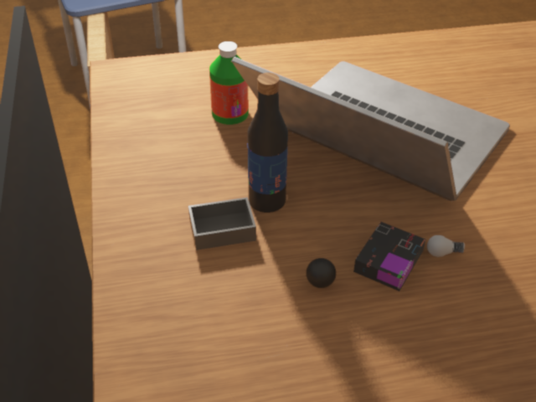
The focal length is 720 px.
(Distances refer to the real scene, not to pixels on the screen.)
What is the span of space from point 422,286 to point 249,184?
1.000 feet

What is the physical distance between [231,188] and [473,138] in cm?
43.5

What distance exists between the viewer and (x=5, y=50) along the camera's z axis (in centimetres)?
320.5

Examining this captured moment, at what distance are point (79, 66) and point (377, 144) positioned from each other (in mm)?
2297

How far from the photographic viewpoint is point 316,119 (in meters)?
1.148

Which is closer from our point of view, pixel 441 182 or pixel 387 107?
pixel 441 182

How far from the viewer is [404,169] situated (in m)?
1.145

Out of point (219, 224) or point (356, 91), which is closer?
point (219, 224)

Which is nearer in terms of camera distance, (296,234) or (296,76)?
(296,234)

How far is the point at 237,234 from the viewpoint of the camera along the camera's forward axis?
1078mm

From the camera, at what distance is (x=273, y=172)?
1.084 m

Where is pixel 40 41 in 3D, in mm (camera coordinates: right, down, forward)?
(-1026, -720, 3263)

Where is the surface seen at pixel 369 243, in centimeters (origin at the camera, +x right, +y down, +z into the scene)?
(14.9, 6.2, 105.6)

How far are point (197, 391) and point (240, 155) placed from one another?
0.463m

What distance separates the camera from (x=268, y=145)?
104.6 centimetres

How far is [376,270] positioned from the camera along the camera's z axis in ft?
3.359

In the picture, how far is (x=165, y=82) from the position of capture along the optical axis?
4.589ft
